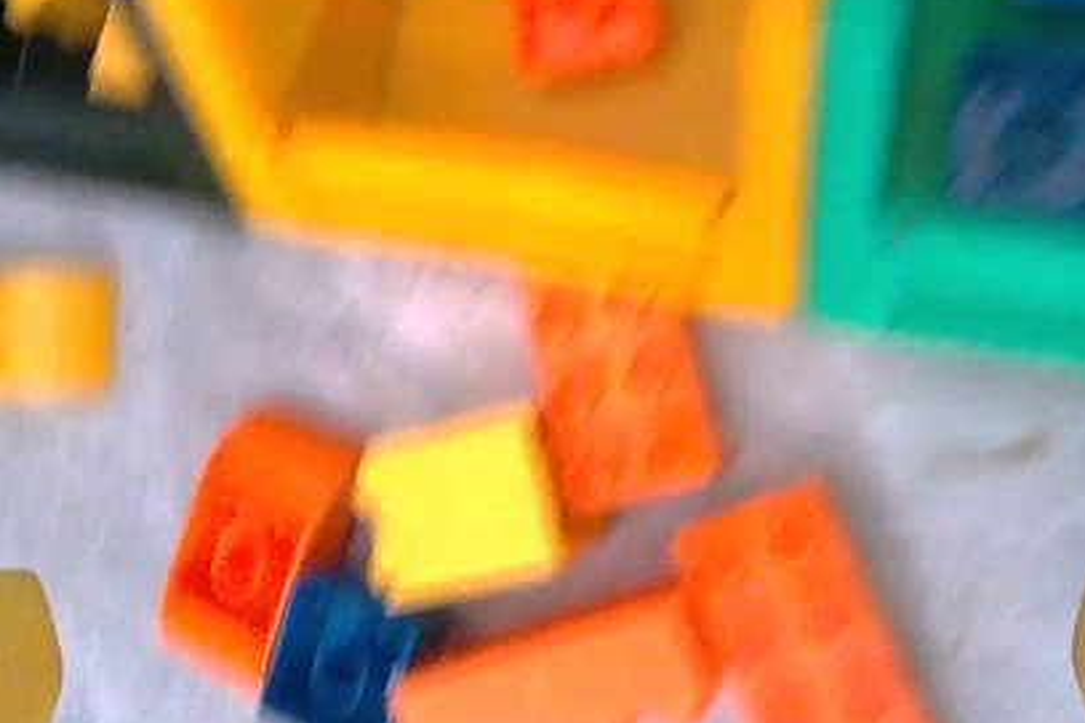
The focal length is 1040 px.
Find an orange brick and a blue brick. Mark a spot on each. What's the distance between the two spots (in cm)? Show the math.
Orange brick: at (785, 612), depth: about 19.7 cm
Blue brick: at (1046, 118), depth: about 18.9 cm
Offset across the image: about 10.4 cm
Depth offset = 19.7 - 18.9 = 0.8 cm
Straight-line distance = sqrt(offset across the image^2 + depth offset^2) = sqrt(10.4^2 + 0.8^2) = 10.4 cm
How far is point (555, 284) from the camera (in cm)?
22.0
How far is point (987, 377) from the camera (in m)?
0.209
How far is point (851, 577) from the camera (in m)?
0.194
